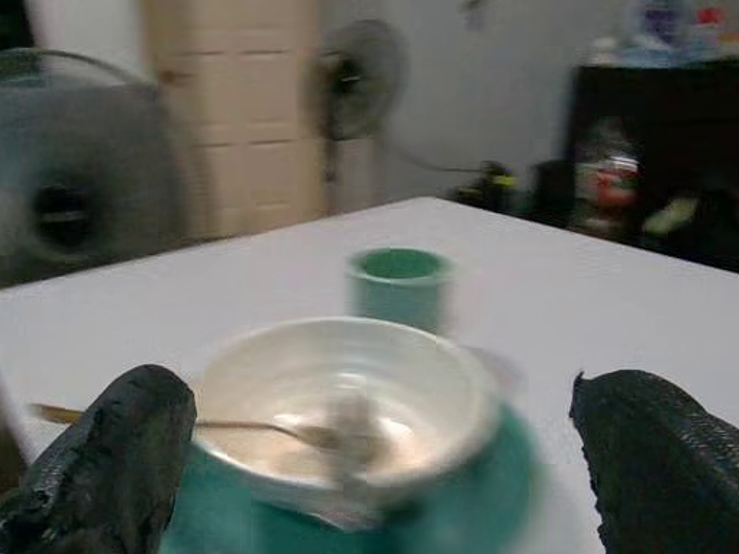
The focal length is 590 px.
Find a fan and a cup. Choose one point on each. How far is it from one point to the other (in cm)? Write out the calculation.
Fan: at (48, 151), depth ≈ 88.4 cm
Cup: at (399, 283), depth ≈ 41.0 cm
Difference across the image ≈ 53.8 cm
Depth difference = 88.4 - 41.0 = 47.4 cm
Straight-line distance = √(difference across the image² + depth difference²) = √(53.8² + 47.4²) = 71.7 cm
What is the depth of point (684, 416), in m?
0.08
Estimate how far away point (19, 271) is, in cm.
94.3
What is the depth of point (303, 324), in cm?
36.7
